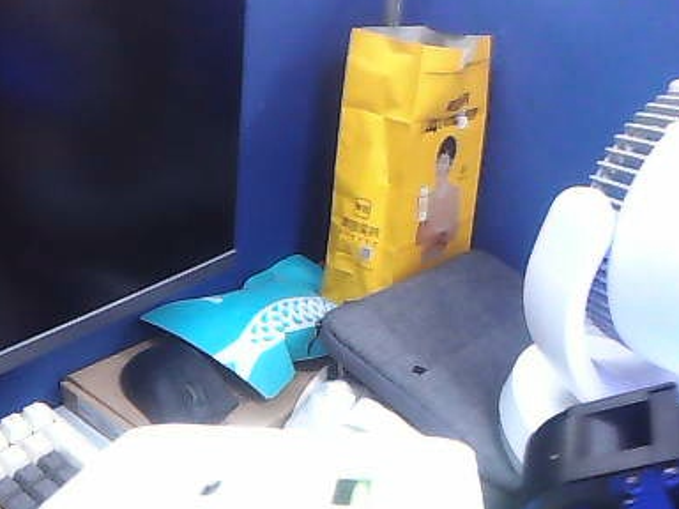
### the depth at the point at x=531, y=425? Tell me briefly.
The depth is 589 mm.

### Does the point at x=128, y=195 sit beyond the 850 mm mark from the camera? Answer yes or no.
no

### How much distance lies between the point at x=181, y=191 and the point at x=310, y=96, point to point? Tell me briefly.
That's roughly 311 mm.

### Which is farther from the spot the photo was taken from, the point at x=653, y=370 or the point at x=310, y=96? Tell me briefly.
the point at x=310, y=96

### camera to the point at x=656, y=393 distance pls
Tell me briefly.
Estimated at 291 mm.

